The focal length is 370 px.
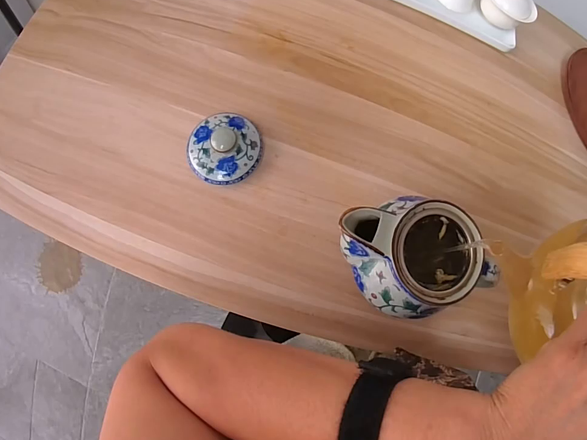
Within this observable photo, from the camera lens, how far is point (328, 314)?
1.136ft

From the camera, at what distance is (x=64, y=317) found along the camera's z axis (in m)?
0.94

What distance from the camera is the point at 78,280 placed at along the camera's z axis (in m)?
0.96

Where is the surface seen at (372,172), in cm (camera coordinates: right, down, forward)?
(8.0, -4.9, 37.2)

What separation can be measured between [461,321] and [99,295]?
0.99 metres

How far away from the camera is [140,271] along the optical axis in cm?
32.9

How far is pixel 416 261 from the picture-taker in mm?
301

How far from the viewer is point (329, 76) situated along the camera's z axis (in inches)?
15.21

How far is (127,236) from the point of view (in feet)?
1.10

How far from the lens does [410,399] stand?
16.5 centimetres

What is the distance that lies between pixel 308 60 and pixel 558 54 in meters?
0.42

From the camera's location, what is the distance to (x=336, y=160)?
14.57 inches

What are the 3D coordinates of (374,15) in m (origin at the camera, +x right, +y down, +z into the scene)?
(0.094, -0.257, 0.409)

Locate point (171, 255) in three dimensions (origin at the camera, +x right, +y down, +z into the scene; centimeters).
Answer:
(-11.6, 3.4, 33.7)
